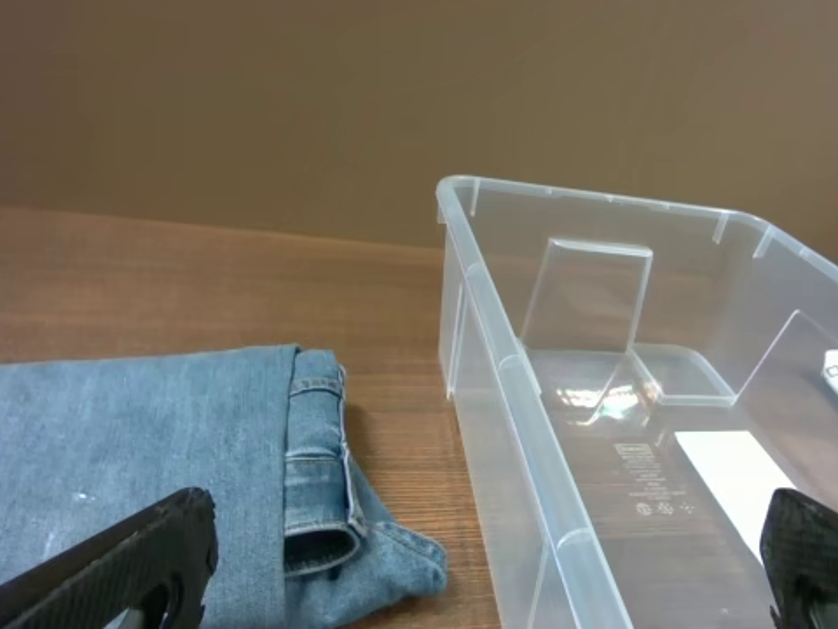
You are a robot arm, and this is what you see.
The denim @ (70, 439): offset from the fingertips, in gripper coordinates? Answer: left: 19.6 cm / down: 9.3 cm / forward: 13.7 cm
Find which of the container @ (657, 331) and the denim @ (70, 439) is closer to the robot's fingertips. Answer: the denim
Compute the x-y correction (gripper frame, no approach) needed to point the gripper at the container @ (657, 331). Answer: right: 14.2 cm / down: 15.8 cm
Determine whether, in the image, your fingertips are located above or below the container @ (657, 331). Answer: below
